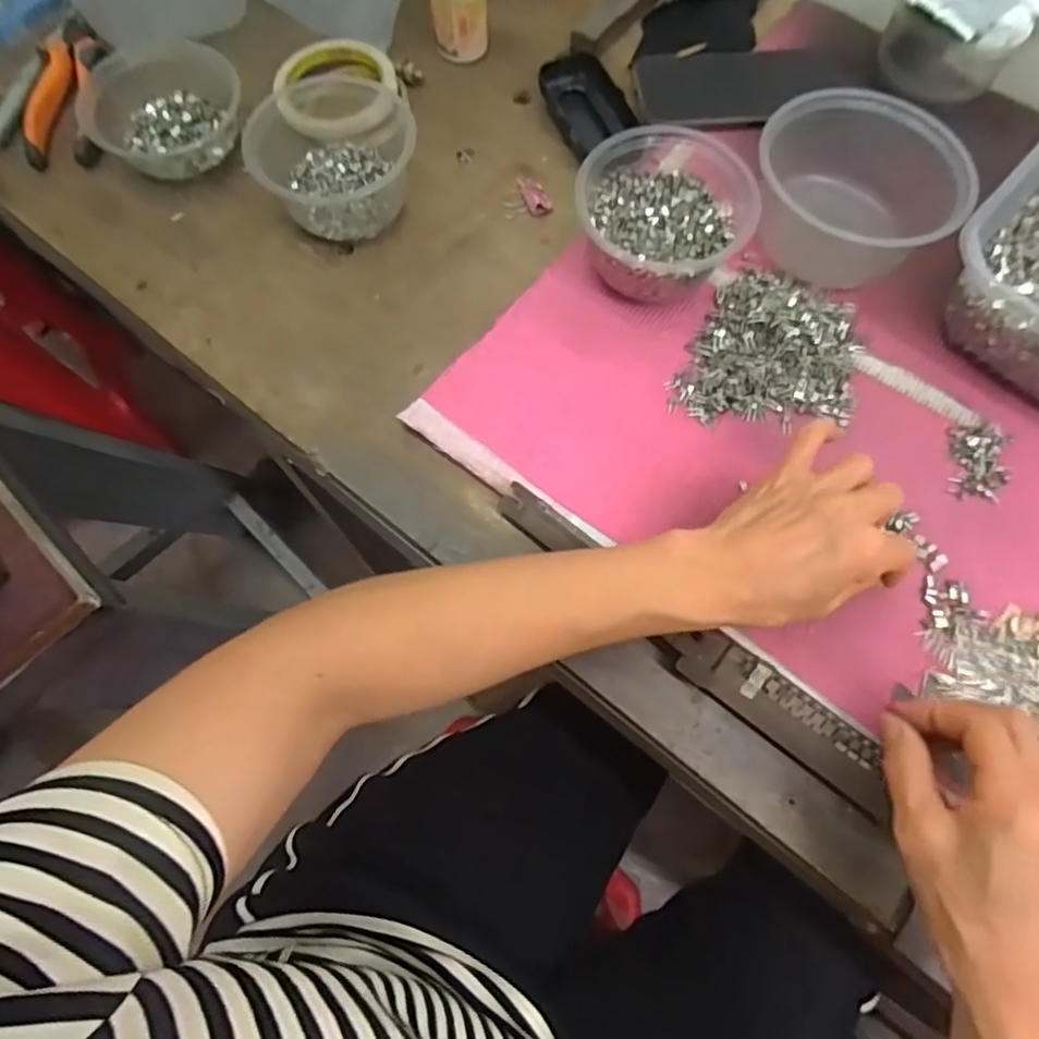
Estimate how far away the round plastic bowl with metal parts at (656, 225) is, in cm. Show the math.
Opposite edges: (577, 211), (761, 211)
Actual size ≈ 12.7 cm
Size in the image = 761 − 577 = 184 px
Focal length ≈ 640 px
Distance = focal length × actual size / size in the image = 640 × 12.7 / 184 = 44.2 cm
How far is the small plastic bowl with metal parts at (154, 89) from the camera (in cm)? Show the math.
Opposite edges: (74, 109), (238, 109)
Actual size ≈ 12.7 cm
Size in the image = 238 − 74 = 164 px
Distance = focal length × actual size / size in the image = 640 × 12.7 / 164 = 49.6 cm
